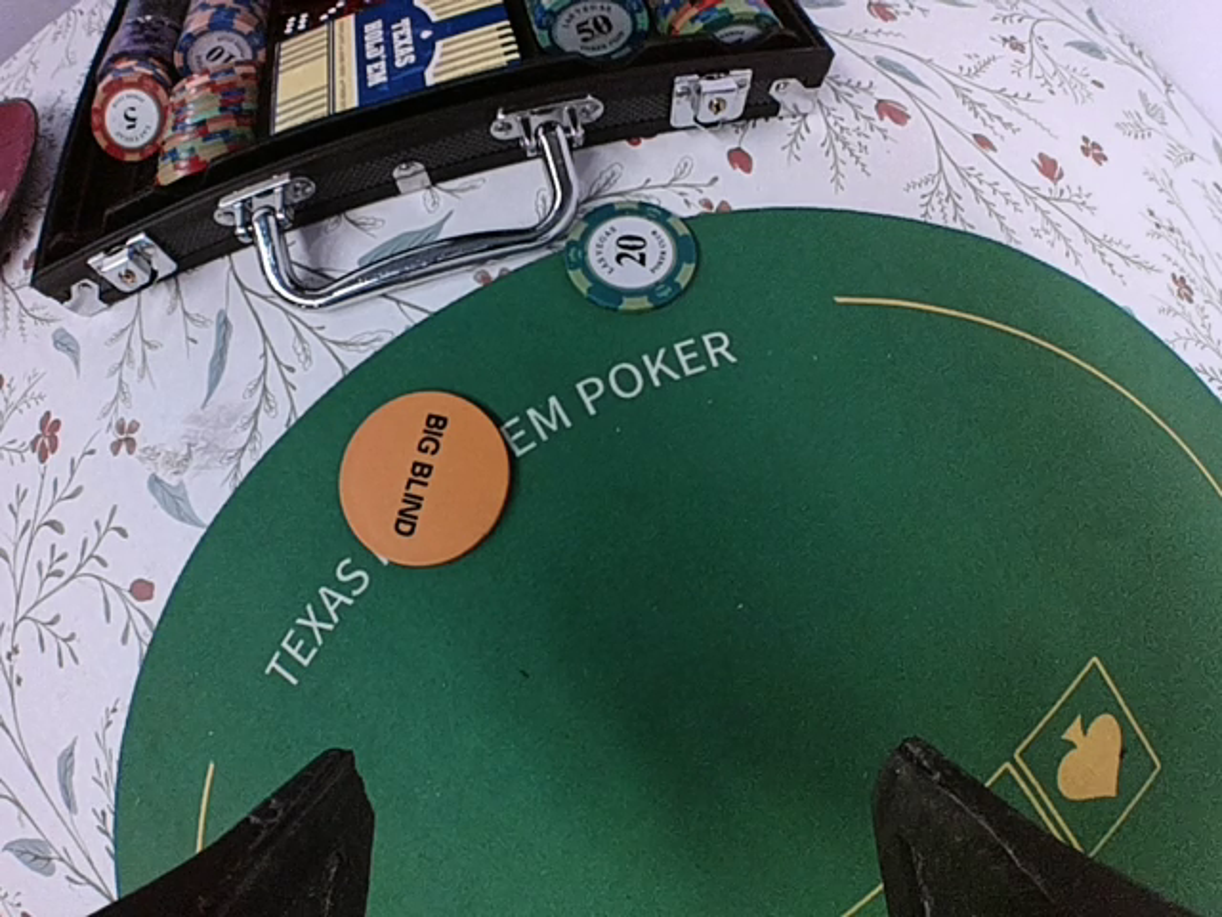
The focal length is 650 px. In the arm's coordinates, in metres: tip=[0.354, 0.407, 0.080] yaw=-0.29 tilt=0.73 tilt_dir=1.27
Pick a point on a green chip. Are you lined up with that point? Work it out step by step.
Green chip: at (631, 253)
Where the gripper would land if lowered vertically: (621, 733)
Error right in the picture: about 0.006 m
Error up in the picture: about 0.136 m
Picture right, in the arm's axes = (cos(yaw), sin(yaw)) = (cos(-0.29), sin(-0.29)) = (0.958, -0.286)
Picture up, in the arm's axes = (-sin(yaw), cos(yaw)) = (0.286, 0.958)
Move = error right * picture right + error up * picture up = 0.006 * (0.958, -0.286) + 0.136 * (0.286, 0.958) = (0.045, 0.129) m
Target = tip + move = (0.354, 0.407) + (0.045, 0.129) = (0.399, 0.536) m
Distance to move = sqrt(0.045^2 + 0.129^2) = 0.137 m
Lined up (within 0.02 m)? 0.137 >= 0.02, so no
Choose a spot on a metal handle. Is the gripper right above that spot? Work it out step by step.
Metal handle: at (260, 211)
Where the gripper would land if lowered vertically: (621, 733)
Error right in the picture: about -0.109 m
Error up in the picture: about 0.148 m
Picture right, in the arm's axes = (cos(yaw), sin(yaw)) = (cos(-0.29), sin(-0.29)) = (0.958, -0.286)
Picture up, in the arm's axes = (-sin(yaw), cos(yaw)) = (0.286, 0.958)
Move = error right * picture right + error up * picture up = -0.109 * (0.958, -0.286) + 0.148 * (0.286, 0.958) = (-0.062, 0.173) m
Target = tip + move = (0.354, 0.407) + (-0.062, 0.173) = (0.292, 0.580) m
Distance to move = sqrt((-0.062)^2 + 0.173^2) = 0.184 m
Lined up (within 0.02 m)? 0.184 >= 0.02, so no
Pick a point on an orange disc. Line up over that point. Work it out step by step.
Orange disc: at (426, 459)
Where the gripper would land if lowered vertically: (621, 733)
Error right in the picture: about -0.051 m
Error up in the picture: about 0.073 m
Picture right, in the arm's axes = (cos(yaw), sin(yaw)) = (cos(-0.29), sin(-0.29)) = (0.958, -0.286)
Picture up, in the arm's axes = (-sin(yaw), cos(yaw)) = (0.286, 0.958)
Move = error right * picture right + error up * picture up = -0.051 * (0.958, -0.286) + 0.073 * (0.286, 0.958) = (-0.028, 0.085) m
Target = tip + move = (0.354, 0.407) + (-0.028, 0.085) = (0.326, 0.492) m
Distance to move = sqrt((-0.028)^2 + 0.085^2) = 0.089 m
Lined up already (within 0.02 m)? 0.089 >= 0.02, so no
